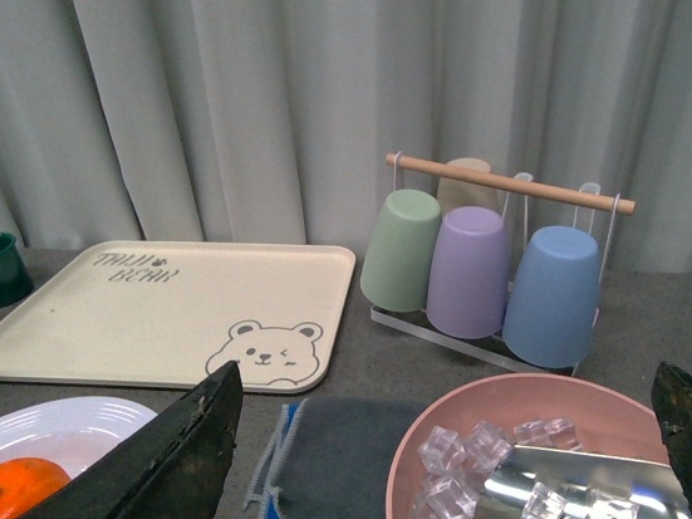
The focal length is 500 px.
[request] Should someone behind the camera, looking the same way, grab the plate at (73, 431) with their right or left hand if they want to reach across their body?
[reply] Right.
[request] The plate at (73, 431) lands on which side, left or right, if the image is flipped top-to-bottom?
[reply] Left.
